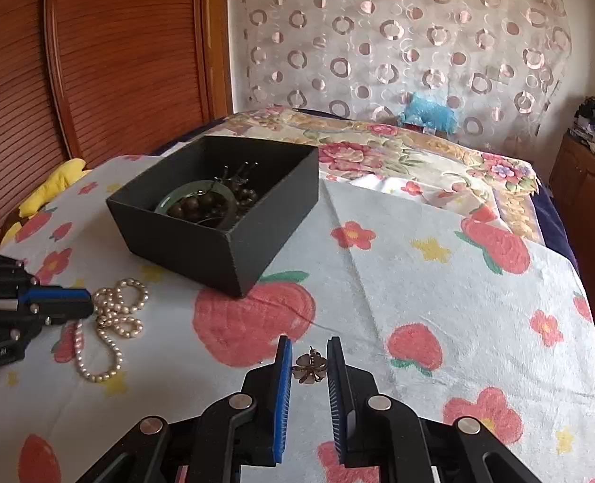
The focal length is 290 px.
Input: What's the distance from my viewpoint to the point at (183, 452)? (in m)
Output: Approx. 0.058 m.
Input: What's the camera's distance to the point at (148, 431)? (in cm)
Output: Approx. 5.7 cm.
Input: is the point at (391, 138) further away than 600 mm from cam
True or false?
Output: True.
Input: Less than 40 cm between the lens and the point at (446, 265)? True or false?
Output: True.
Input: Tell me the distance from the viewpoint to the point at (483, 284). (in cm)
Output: Approx. 18.7 cm.
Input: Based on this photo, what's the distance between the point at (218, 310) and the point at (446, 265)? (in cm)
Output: Approx. 17.1 cm.
